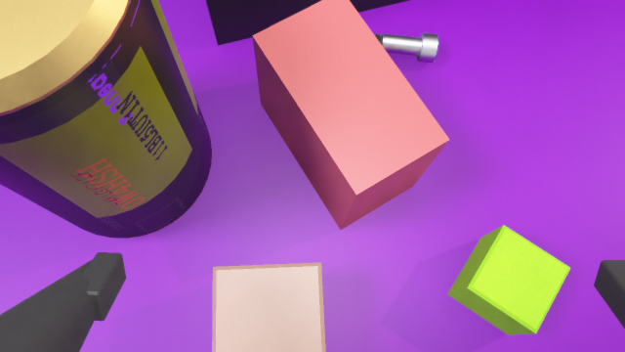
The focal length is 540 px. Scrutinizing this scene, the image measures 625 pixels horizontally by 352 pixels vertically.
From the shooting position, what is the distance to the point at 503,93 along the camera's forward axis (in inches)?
9.32

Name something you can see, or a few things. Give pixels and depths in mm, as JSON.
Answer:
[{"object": "bolt", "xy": [411, 45], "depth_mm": 231}, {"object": "can", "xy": [99, 114], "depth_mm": 118}, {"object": "block", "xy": [344, 109], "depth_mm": 173}]

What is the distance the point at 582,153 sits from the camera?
0.230 m

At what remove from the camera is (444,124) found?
0.759 feet

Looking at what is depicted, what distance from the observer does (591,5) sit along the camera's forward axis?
252 millimetres

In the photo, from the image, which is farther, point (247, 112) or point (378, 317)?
point (247, 112)

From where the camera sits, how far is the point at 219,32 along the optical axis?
0.752 ft

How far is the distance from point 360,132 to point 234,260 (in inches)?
3.01

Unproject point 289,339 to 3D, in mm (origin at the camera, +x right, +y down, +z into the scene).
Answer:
(-7, 51, 168)

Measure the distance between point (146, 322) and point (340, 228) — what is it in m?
0.081

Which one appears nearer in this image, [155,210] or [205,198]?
[155,210]

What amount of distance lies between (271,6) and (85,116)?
125mm

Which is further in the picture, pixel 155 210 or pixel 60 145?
pixel 155 210

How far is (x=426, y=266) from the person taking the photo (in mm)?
213

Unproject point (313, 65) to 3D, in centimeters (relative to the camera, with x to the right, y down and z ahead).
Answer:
(0.0, -3.6, 17.7)

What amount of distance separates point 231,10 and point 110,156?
103 mm

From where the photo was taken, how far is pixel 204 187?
0.718ft

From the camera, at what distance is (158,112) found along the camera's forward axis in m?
0.142
